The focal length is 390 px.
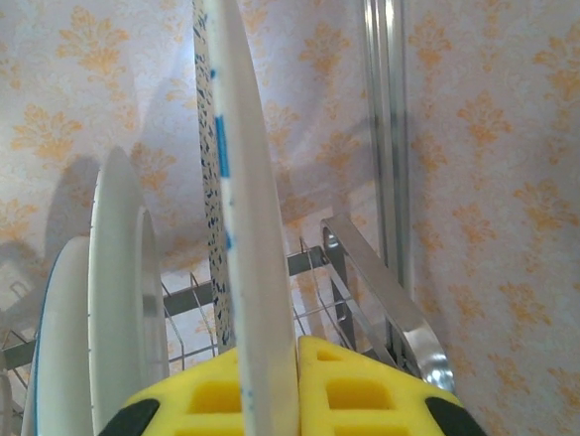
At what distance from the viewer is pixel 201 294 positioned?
1.337 feet

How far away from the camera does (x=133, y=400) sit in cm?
6.5

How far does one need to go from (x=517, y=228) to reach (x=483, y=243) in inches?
2.16

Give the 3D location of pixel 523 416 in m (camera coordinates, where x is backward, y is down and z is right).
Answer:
(-0.476, 0.243, 0.287)

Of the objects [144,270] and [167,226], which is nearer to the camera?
[144,270]

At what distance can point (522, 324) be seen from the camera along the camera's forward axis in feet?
1.37

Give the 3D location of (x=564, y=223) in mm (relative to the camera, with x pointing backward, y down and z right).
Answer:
(-320, 5, 228)

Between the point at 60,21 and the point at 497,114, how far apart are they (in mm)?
379

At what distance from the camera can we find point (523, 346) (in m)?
0.43

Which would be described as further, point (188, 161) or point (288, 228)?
point (288, 228)

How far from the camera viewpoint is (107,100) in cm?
35.3

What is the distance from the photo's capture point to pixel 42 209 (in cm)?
37.6

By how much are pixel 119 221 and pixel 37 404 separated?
0.290 ft

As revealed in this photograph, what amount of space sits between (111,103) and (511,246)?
0.41 m

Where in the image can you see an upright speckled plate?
[246,221]

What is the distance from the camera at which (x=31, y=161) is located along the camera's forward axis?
35.2cm

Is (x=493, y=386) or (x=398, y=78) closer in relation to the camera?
(x=398, y=78)

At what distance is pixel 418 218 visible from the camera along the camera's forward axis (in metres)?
0.52
